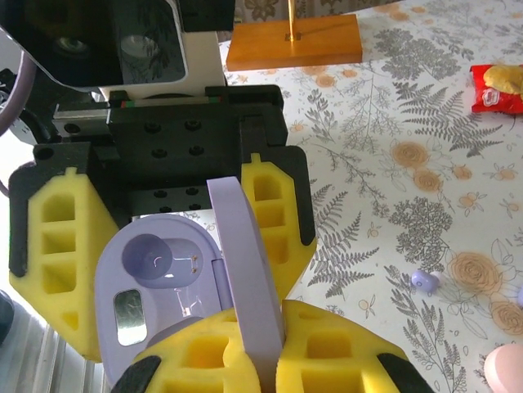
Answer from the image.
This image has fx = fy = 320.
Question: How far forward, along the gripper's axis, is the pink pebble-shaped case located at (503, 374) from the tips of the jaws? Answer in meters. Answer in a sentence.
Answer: Only counting the approach direction, the pink pebble-shaped case located at (503, 374) is forward of the fingertip plane by 0.074 meters.

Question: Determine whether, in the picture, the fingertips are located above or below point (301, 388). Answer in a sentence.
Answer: The fingertips appear above point (301, 388) in the picture.

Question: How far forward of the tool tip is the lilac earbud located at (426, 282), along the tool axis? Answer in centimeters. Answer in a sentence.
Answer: For the fingertips to be even with the lilac earbud located at (426, 282), the arm must advance 14.3 centimeters.

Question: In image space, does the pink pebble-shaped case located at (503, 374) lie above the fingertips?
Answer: No.

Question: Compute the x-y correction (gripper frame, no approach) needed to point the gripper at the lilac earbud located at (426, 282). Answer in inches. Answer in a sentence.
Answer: In the gripper frame, pointing the fingers straight at the lilac earbud located at (426, 282) calls for a shift of 5.4 inches right and 4.3 inches down.

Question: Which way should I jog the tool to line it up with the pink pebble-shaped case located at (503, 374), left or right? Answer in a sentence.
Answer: To bring the tool in line with the pink pebble-shaped case located at (503, 374), nudge it right.

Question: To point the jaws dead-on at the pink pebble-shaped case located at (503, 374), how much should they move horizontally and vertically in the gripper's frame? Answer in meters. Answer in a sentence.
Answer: In the end effector's frame, pointing the fingers straight at the pink pebble-shaped case located at (503, 374) calls for a shift of 0.164 meters right and 0.130 meters down.

